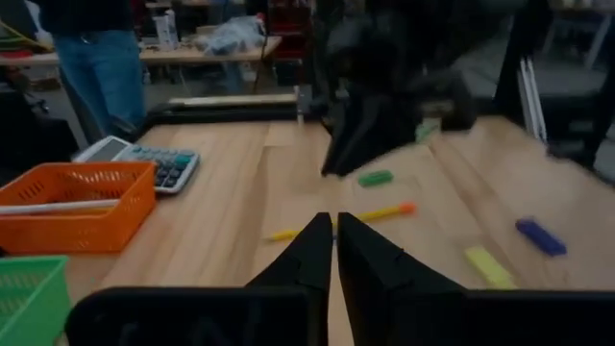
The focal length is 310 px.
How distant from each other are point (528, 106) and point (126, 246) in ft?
2.213

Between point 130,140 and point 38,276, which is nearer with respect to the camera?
point 38,276

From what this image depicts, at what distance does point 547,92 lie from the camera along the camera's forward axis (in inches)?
23.71

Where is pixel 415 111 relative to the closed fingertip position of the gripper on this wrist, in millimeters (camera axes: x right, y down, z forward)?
(83, -75, 164)

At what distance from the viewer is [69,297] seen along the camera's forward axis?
0.256 meters

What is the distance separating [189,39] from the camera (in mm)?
1988

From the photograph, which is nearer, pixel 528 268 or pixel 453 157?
pixel 528 268

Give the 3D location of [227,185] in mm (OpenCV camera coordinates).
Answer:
(-117, 13, 442)

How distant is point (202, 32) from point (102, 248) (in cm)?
211.6

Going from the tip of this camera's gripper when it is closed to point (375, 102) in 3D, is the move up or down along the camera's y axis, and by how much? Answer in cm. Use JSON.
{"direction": "up", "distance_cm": 8.5}

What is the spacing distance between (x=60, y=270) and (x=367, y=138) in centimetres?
27.2

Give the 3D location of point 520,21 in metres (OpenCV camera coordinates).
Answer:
(0.377, -0.276, 0.550)

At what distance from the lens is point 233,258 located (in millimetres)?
321

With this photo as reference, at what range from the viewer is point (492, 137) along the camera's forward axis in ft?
1.790

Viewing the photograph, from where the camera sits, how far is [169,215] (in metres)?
0.386

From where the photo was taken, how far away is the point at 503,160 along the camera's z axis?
0.477m

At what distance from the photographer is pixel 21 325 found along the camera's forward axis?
207 millimetres

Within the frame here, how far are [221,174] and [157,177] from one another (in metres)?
0.088

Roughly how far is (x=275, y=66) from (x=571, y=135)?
122.54 inches

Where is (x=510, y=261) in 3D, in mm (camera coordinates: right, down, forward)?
(198, 85, 303)

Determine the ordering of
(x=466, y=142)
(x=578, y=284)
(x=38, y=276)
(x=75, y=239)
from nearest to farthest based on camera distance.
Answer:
(x=38, y=276) → (x=578, y=284) → (x=75, y=239) → (x=466, y=142)

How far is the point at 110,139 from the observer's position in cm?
48.1

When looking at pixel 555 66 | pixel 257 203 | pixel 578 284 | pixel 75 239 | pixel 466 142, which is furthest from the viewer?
pixel 555 66

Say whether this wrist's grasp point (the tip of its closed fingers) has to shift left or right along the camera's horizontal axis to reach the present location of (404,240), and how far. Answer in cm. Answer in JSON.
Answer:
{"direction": "right", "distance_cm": 9.1}

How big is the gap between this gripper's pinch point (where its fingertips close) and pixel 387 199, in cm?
30.3

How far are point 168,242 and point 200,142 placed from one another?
267 millimetres

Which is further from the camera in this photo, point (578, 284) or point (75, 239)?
point (75, 239)
